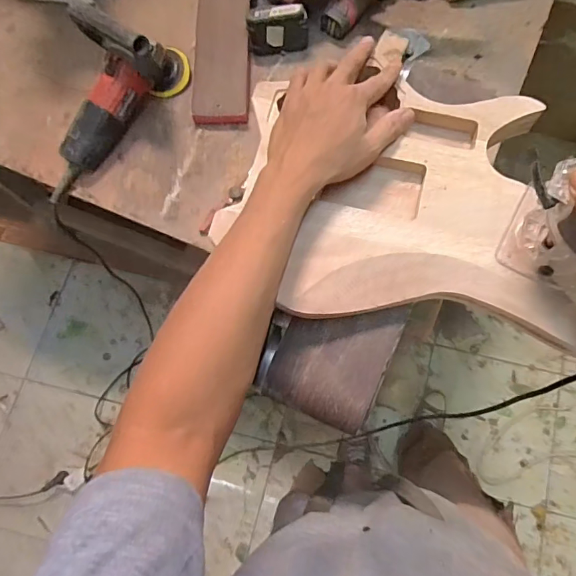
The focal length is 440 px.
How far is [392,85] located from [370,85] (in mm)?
29

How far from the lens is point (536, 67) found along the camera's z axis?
1.026 m

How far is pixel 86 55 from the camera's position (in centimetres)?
93.4

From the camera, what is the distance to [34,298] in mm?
1532

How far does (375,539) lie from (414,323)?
369 millimetres

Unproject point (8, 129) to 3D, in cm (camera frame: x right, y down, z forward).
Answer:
(-47.2, -27.4, 83.5)

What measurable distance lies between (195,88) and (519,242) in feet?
2.096

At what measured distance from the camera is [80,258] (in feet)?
5.059

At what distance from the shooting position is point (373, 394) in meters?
0.407

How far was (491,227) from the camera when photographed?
392mm

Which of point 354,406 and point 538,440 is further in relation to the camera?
point 538,440

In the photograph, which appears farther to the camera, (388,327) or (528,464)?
(528,464)

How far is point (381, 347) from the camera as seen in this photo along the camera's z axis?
414mm

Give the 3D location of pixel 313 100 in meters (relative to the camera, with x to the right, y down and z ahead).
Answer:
(0.028, -0.171, 0.405)

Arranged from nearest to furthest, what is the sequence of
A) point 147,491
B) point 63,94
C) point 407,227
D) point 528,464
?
point 147,491
point 407,227
point 63,94
point 528,464

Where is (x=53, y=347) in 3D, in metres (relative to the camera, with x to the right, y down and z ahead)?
(-0.700, 0.183, 1.462)

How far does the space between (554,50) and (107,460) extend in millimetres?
1219

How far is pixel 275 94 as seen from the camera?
45.5cm

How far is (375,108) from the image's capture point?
48.0 centimetres

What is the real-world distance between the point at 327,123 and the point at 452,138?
14.3cm

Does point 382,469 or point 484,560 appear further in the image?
point 382,469

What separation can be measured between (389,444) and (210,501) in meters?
0.532

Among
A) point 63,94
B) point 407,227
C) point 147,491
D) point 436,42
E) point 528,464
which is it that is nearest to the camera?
point 147,491
